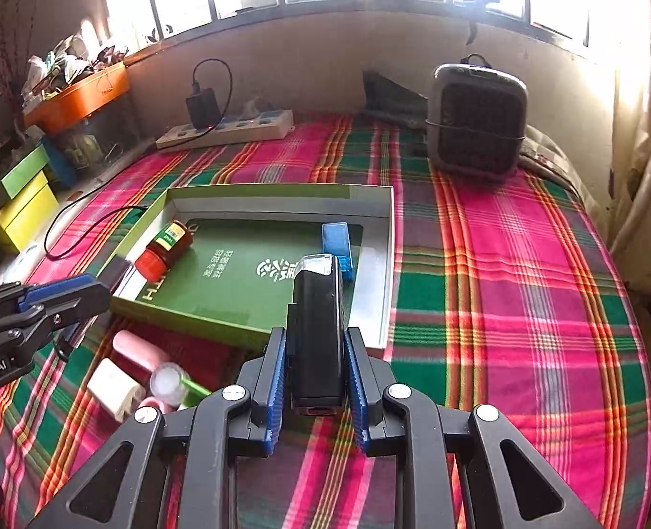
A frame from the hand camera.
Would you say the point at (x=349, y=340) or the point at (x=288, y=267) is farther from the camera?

The point at (x=288, y=267) is further.

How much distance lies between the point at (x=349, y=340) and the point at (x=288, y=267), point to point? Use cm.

About 13.1 centimeters apart.

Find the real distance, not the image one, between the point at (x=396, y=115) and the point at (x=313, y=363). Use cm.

43.7 centimeters

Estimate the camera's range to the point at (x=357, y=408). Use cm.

Its depth is about 7.7 centimeters.

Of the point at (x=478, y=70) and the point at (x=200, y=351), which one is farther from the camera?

The point at (x=478, y=70), by depth.

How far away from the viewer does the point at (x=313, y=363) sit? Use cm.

It's roughly 10.4 centimeters from the lens.

